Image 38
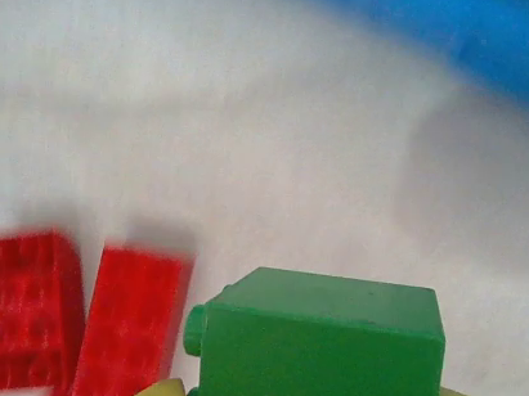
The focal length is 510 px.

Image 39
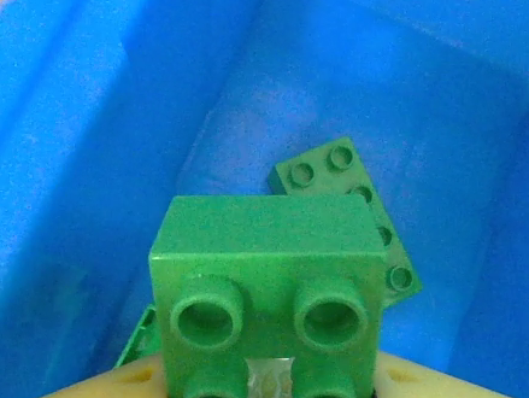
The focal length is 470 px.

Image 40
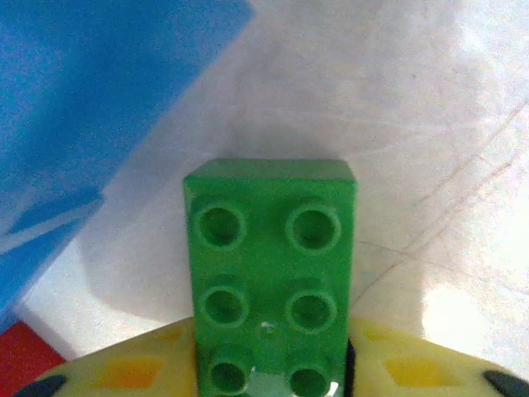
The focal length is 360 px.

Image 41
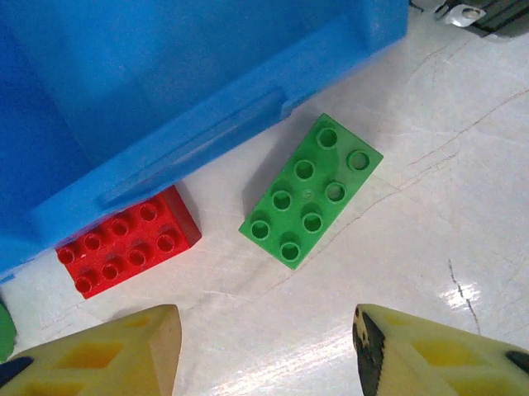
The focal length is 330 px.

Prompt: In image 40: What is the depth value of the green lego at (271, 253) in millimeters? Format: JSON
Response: {"estimate_mm": 67}

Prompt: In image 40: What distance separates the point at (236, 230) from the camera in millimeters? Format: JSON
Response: {"estimate_mm": 65}

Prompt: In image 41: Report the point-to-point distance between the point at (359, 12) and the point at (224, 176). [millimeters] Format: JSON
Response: {"estimate_mm": 95}

